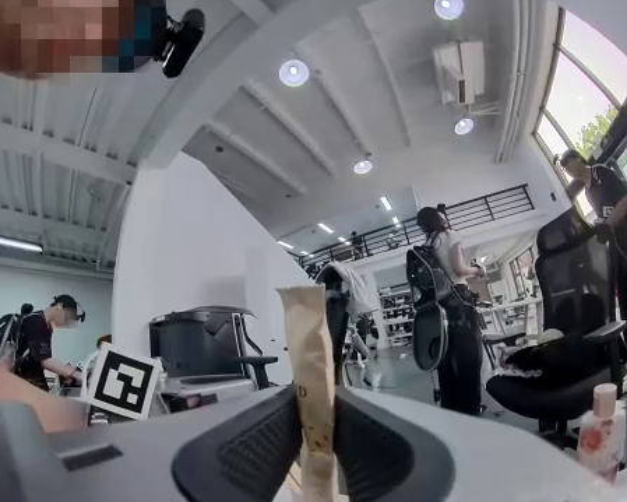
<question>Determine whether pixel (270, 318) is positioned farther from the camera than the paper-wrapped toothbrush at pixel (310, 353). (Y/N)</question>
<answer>Y</answer>
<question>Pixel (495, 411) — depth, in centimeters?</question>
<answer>About 93.3 cm</answer>
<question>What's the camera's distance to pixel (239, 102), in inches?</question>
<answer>About 170.3 in</answer>
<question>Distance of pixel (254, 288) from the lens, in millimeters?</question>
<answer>About 2252 mm</answer>
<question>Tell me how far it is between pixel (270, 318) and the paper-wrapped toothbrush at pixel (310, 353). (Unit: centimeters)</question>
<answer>About 222.7 cm</answer>
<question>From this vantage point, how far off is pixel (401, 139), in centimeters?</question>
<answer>About 560.0 cm</answer>
